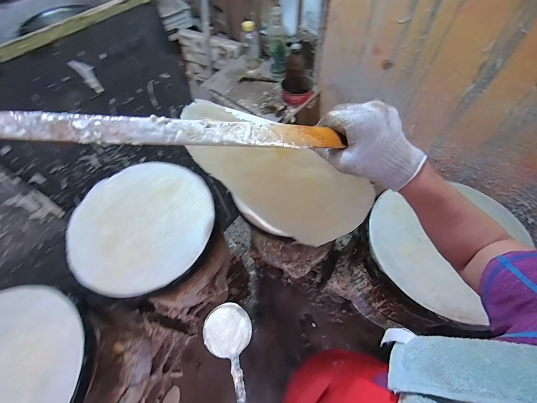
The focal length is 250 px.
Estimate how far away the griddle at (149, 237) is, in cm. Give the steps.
Edges: (66, 229), (212, 229)
Actual size ≈ 39.9 cm
Size in the image = 212 - 66 = 146 px
Depth = focal length · actual size / size in the image = 250 · 39.9 / 146 = 68.3 cm
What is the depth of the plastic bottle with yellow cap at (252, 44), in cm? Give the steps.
Edges: (248, 20), (253, 69)
Actual size ≈ 21.3 cm
Size in the image = √((253 - 248)² + (69 - 20)²) = 49 px
Depth = focal length · actual size / size in the image = 250 · 21.3 / 49 = 108.7 cm
